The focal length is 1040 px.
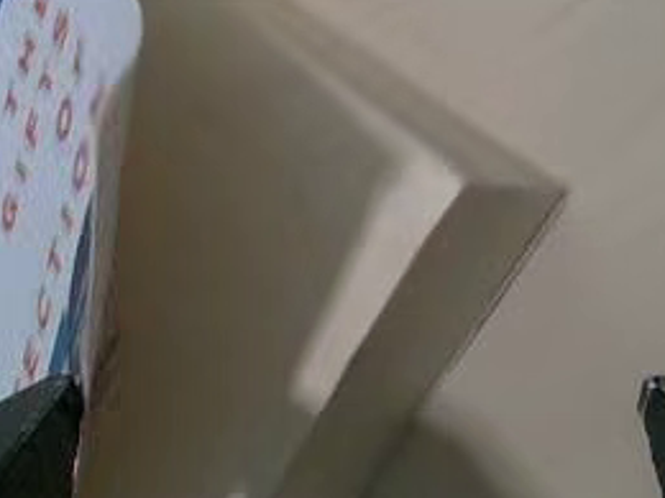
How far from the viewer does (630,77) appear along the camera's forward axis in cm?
12.1

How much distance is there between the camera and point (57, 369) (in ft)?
0.41

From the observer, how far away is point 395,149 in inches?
4.46

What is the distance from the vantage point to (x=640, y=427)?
0.11m

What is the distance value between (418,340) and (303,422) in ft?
0.05

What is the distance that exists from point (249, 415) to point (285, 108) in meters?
0.04

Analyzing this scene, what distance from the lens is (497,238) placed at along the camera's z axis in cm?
11.7

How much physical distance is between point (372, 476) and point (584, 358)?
31 mm

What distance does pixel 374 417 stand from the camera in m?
0.12

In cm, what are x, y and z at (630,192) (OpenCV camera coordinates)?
(3.3, -0.6, 11.8)

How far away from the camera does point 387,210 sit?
112 mm

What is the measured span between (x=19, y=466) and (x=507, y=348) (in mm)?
61

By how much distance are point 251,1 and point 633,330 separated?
0.236 ft

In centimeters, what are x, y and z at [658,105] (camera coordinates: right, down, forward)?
(3.6, -1.6, 11.8)

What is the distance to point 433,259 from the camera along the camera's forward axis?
11.1 cm

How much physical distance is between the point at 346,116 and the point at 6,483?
0.190 ft

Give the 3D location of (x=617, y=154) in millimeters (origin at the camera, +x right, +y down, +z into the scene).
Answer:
(32, -11, 120)

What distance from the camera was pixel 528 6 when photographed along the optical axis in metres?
0.13
